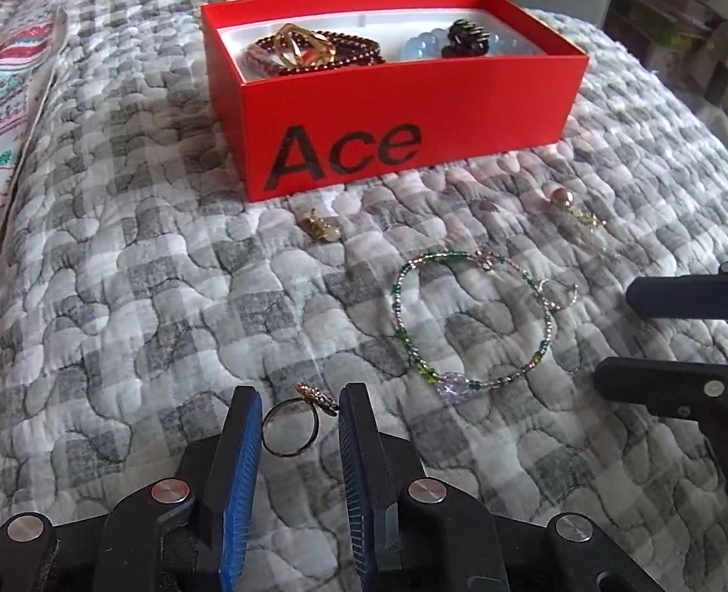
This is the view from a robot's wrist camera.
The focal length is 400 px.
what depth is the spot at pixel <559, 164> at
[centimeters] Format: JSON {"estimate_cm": 24.0}
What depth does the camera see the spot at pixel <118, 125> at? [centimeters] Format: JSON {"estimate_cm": 22.3}
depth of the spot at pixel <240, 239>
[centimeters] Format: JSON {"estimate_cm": 18.4}
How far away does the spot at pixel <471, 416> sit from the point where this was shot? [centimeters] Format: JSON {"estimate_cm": 14.9}
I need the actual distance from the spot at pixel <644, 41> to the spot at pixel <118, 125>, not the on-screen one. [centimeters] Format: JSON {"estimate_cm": 154.6}
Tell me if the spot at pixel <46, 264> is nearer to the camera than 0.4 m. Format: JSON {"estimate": true}
